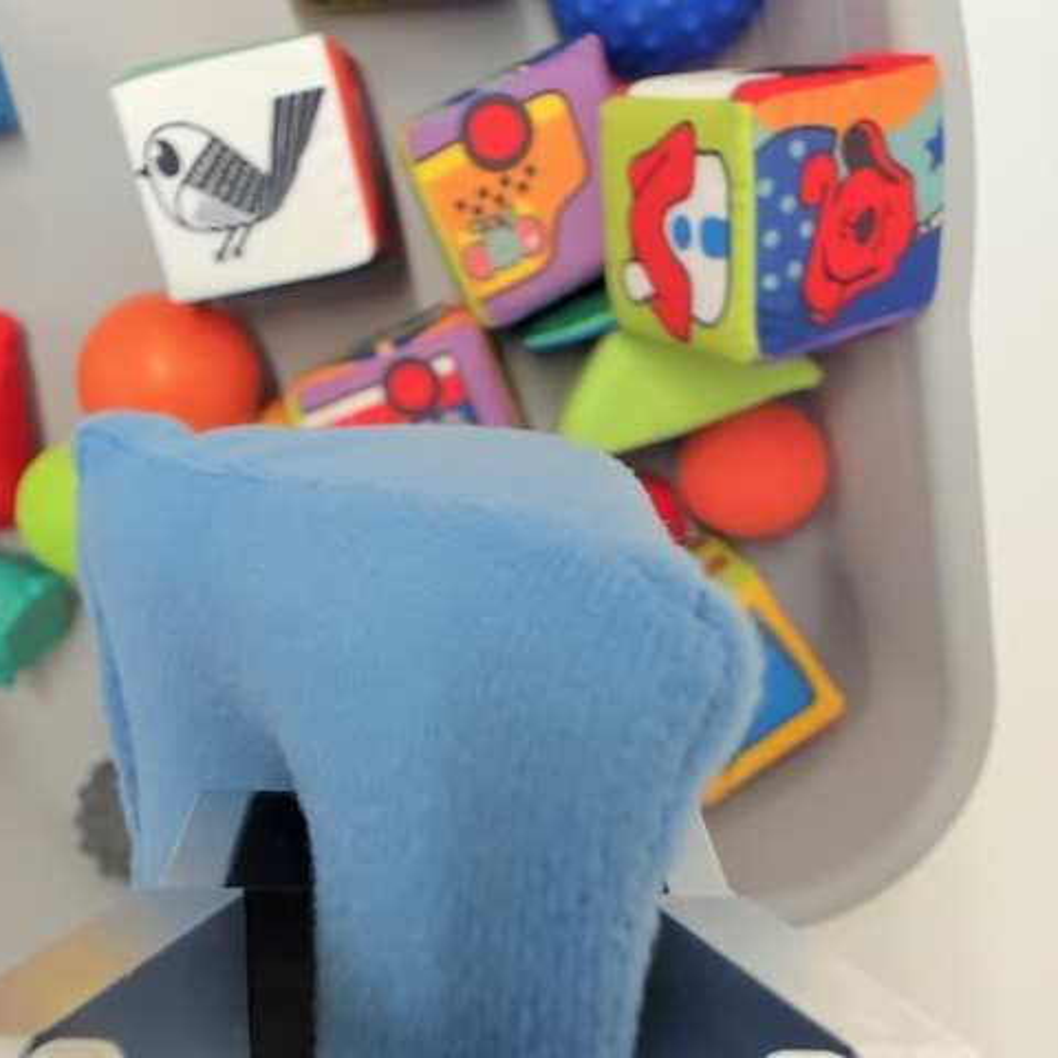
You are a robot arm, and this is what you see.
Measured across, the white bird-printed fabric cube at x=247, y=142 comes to 8.4 cm.
